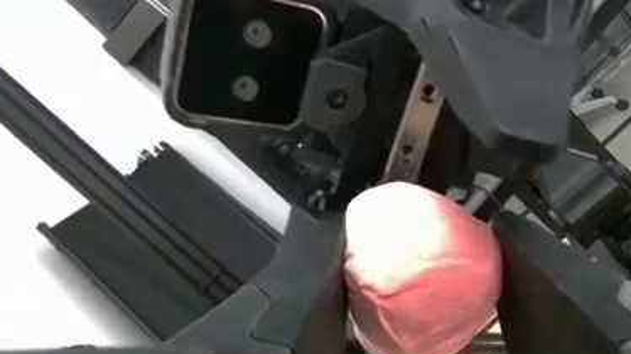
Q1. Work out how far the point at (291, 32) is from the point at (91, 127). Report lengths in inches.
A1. That's roughly 131.5 in.

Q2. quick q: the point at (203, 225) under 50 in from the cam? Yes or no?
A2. No.

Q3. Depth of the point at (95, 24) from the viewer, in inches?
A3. The camera is 141.7 in from the point at (95, 24).

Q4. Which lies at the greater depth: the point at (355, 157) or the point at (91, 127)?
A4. The point at (91, 127) sits farther back.

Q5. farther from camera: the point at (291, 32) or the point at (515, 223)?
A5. Looks like the point at (291, 32).

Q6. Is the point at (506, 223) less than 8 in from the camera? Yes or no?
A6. Yes.

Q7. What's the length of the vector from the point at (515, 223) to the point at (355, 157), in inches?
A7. It comes to 2.7 in.

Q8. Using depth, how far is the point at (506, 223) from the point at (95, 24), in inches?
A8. roughly 154.0 in

